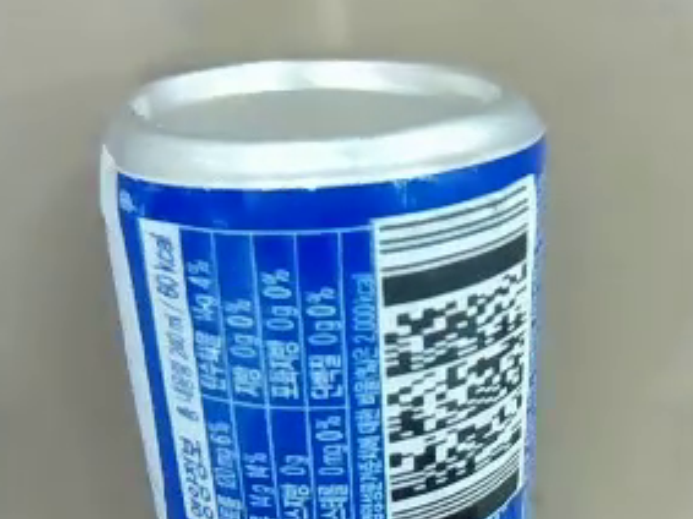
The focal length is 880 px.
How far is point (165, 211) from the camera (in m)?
0.087
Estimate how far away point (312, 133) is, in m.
0.085
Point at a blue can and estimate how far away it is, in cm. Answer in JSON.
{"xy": [334, 454], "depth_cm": 9.4}
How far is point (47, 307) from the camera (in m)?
0.142
